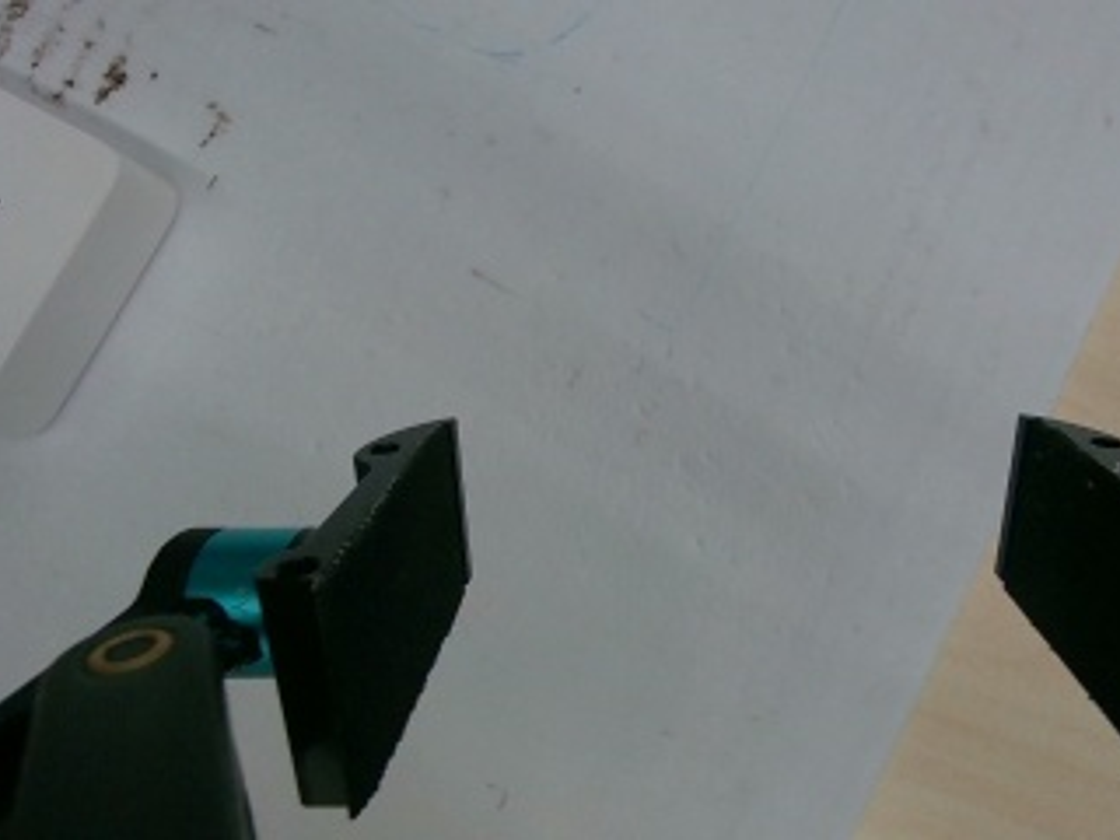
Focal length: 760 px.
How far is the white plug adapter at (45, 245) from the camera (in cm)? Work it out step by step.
Real span ≈ 8.4 cm
Edge pixels: (45, 113), (45, 421)
Apparent span = 421 − 113 = 308 px
Depth = focal length × real span / apparent span = 760 × 8.4 / 308 = 20.7 cm
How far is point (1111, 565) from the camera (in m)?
0.085
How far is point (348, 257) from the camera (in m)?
0.232
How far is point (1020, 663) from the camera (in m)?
0.246
